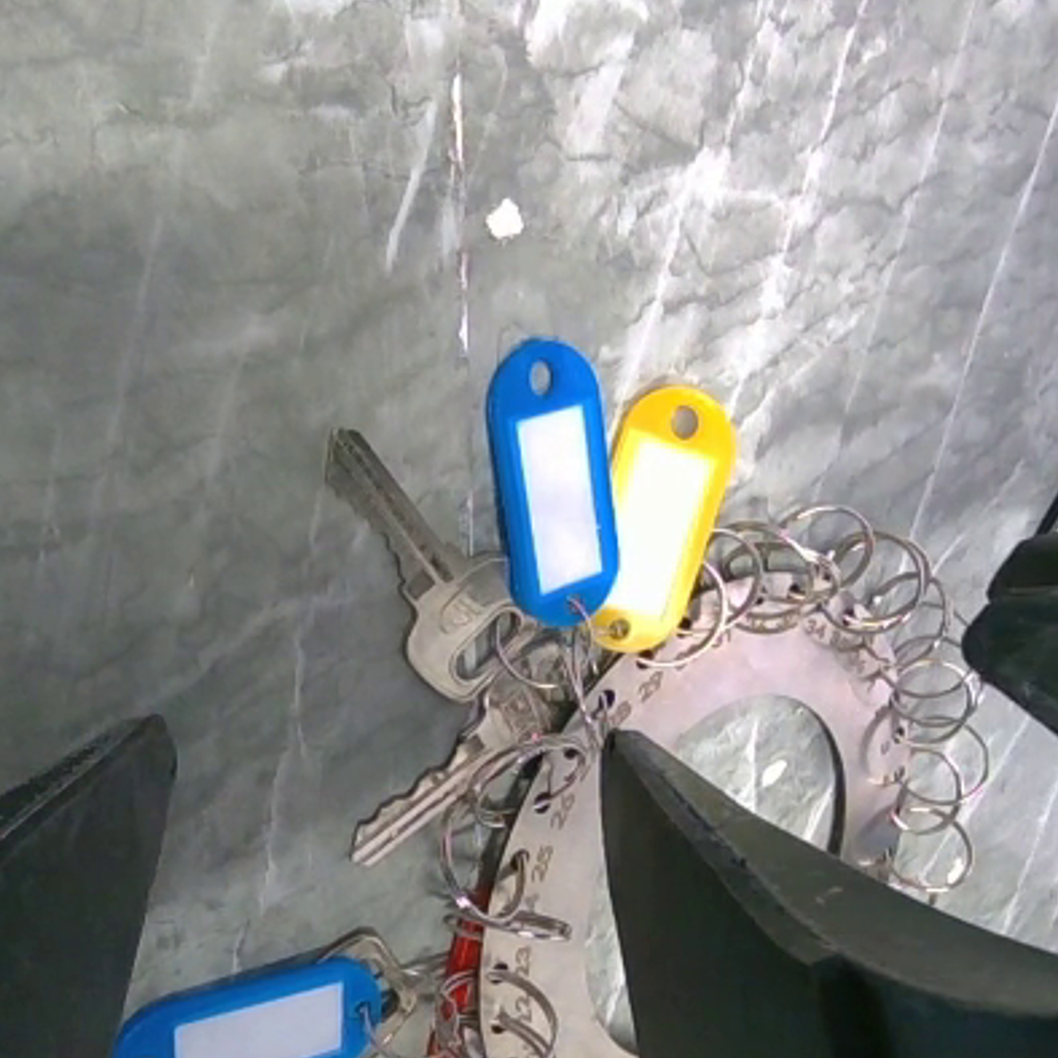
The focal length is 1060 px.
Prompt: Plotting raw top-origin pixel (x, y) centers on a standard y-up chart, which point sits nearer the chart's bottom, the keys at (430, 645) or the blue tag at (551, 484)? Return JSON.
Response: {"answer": "the blue tag"}

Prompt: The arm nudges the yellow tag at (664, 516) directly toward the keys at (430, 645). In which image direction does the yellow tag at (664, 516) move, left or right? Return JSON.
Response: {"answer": "left"}

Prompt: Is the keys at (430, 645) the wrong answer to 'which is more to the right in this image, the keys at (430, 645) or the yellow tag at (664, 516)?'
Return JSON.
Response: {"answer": "yes"}

